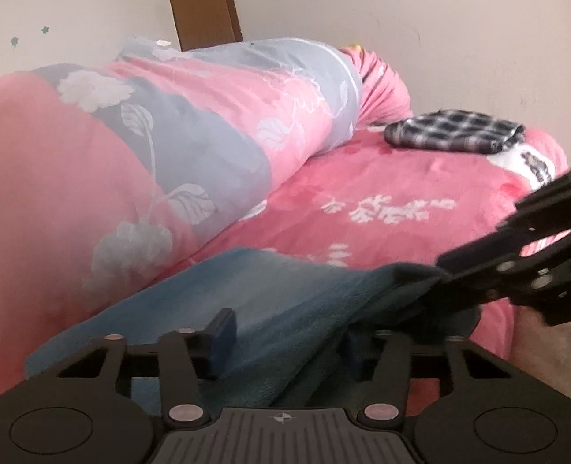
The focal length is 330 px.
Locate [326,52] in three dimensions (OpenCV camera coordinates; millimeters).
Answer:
(79, -346, 569)

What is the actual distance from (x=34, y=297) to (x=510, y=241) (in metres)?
0.354

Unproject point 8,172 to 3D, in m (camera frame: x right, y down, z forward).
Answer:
(-0.251, -0.056, 0.220)

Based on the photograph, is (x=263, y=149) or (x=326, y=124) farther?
(x=326, y=124)

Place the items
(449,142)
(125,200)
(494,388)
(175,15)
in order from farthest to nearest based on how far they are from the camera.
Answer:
(175,15) > (449,142) > (125,200) > (494,388)

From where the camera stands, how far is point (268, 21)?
1.558m

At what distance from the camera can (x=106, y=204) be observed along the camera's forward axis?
270 millimetres

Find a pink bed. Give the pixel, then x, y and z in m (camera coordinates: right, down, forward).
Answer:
(393, 197), at (0.132, -0.043, 0.393)

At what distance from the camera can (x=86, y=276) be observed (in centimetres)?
25.3

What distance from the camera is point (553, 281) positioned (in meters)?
0.102

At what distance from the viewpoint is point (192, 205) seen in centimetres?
33.5

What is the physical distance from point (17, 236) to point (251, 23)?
6.069 ft

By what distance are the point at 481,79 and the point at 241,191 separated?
4.007ft

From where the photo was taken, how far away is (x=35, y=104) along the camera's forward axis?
27.2 centimetres

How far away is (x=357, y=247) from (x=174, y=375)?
9.95 inches

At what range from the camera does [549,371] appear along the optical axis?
17.9 cm

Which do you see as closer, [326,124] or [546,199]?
[546,199]

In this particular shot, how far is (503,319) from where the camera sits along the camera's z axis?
0.700ft
